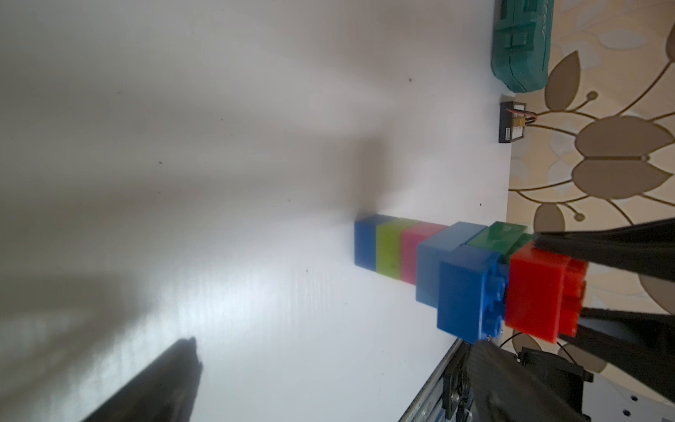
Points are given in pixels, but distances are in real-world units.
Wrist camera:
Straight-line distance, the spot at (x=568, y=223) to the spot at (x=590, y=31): 35.9 cm.
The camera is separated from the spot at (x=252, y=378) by 15.0 cm.
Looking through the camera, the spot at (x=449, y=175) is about 33.3 cm away.
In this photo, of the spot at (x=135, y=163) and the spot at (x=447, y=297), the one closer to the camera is the spot at (x=135, y=163).
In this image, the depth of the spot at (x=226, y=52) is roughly 11.5 cm.
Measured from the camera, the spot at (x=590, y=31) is 53.0 cm away.
